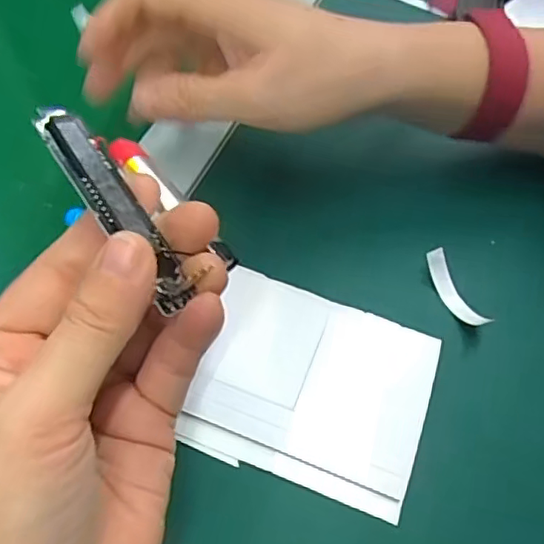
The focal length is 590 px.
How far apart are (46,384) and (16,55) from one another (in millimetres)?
784

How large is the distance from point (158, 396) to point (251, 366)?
0.227 feet

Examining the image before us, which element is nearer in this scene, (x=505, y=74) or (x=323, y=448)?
(x=323, y=448)

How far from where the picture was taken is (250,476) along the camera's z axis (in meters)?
0.23

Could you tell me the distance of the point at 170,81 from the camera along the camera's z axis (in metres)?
0.25

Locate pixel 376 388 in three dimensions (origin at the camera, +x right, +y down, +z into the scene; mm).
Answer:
(44, 49, 250)

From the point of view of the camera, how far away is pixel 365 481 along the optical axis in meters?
0.23

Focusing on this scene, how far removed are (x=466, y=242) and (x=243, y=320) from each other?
0.12 metres

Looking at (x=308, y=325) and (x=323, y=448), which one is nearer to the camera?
(x=323, y=448)

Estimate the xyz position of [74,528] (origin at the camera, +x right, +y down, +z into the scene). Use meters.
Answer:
(-0.047, 0.061, 0.143)

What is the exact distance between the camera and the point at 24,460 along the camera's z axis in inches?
5.32

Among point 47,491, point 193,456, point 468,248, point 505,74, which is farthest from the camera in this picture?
point 468,248

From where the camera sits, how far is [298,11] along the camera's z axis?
0.23 meters

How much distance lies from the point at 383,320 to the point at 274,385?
0.190 ft

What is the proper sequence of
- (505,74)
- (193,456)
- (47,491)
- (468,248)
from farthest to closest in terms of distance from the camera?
1. (468,248)
2. (505,74)
3. (193,456)
4. (47,491)

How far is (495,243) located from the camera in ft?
0.95

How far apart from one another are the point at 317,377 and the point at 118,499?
10.3 cm

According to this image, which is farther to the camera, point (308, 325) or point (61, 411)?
point (308, 325)

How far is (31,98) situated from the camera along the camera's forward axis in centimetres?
83.0

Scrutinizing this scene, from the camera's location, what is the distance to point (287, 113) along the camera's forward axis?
0.24 metres

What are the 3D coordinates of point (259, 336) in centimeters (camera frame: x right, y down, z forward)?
(-0.6, 2.8, 25.8)

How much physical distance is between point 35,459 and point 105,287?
0.04m

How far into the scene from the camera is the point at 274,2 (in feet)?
0.76
